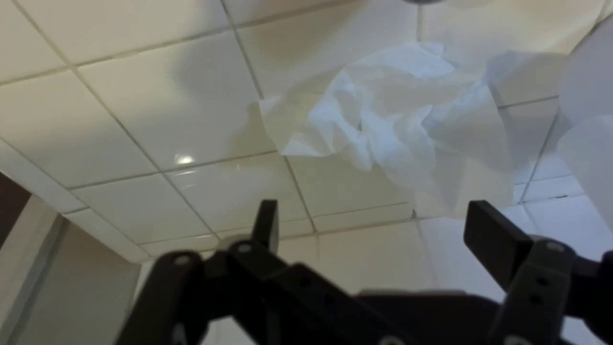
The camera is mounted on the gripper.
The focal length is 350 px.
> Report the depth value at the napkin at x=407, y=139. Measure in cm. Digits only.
25
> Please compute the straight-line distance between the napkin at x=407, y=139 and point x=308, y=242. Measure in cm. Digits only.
19
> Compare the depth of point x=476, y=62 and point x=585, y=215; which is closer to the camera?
point x=476, y=62
